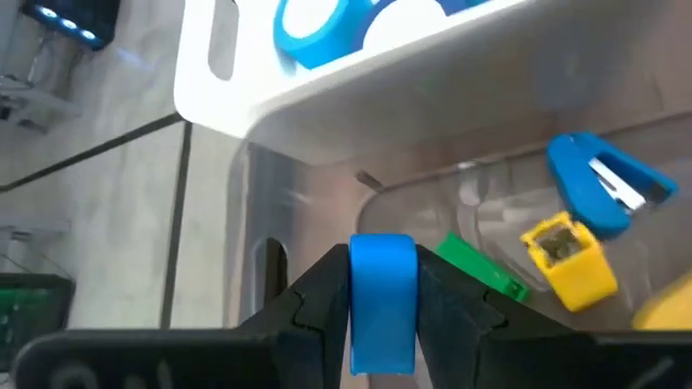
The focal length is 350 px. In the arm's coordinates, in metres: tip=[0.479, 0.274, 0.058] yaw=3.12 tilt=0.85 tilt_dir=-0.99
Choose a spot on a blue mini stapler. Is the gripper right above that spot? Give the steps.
Blue mini stapler: pixel (609, 184)
Spot straight below the gripper: (380, 258)
Error right in the image ≈ 0.067 m
Error up in the image ≈ 0.028 m
Image right, in the arm's axes = (cos(yaw), sin(yaw)) = (cos(3.12), sin(3.12)) = (-1.000, 0.022)
Image up, in the arm's axes = (-sin(yaw), cos(yaw)) = (-0.022, -1.000)
Move = error right · image right + error up · image up = 0.067 · (-1.000, 0.022) + 0.028 · (-0.022, -1.000) = (-0.068, -0.027) m
Target = tip + move = (0.479, 0.274) + (-0.068, -0.027) = (0.411, 0.247) m
Length of the move = √((-0.068)² + (-0.027)²) = 0.073 m
Lined up (within 0.02 m)? 0.073 ≥ 0.02, so no
